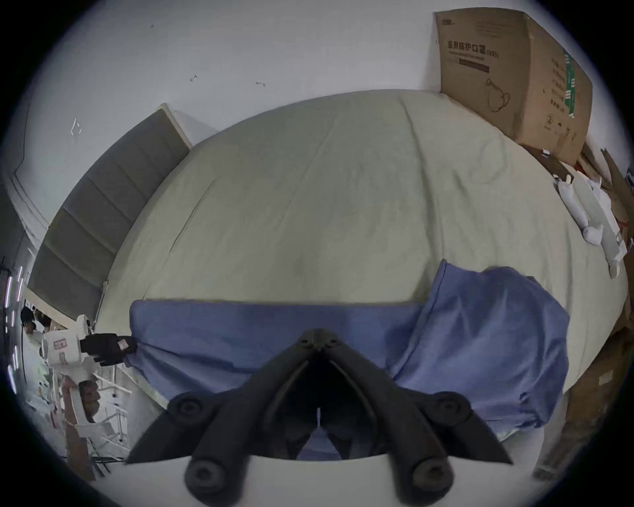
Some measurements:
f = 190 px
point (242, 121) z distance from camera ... 804 mm.
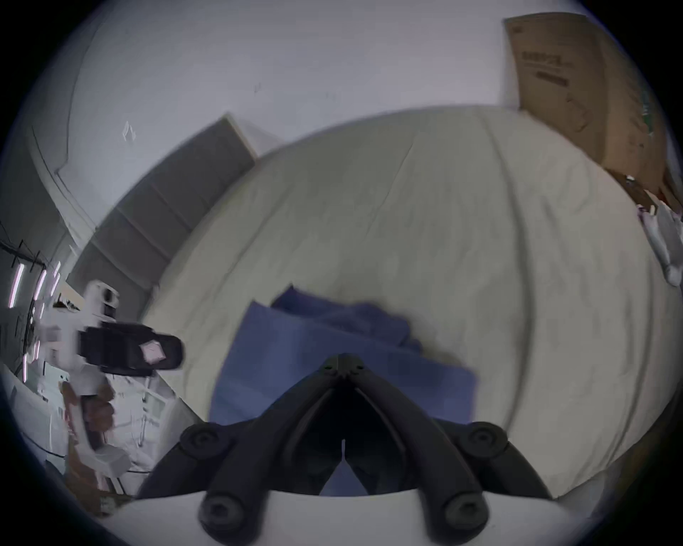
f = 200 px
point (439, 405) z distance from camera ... 128 mm.
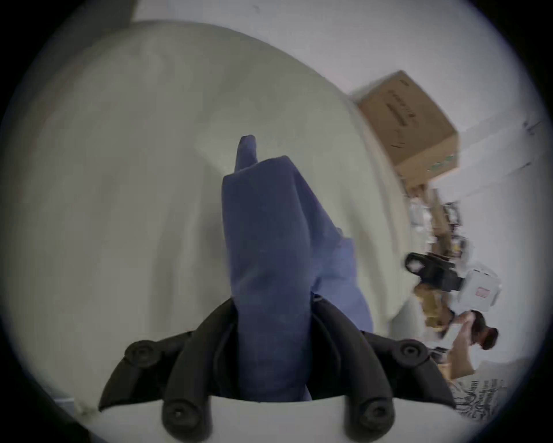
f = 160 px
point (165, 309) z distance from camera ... 103 mm.
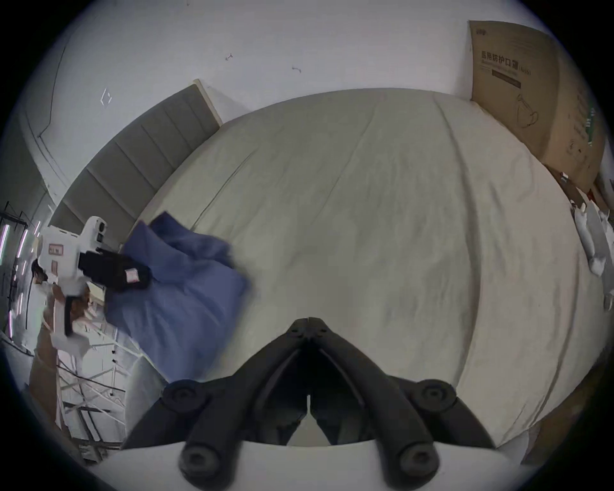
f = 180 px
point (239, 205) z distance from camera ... 323 mm.
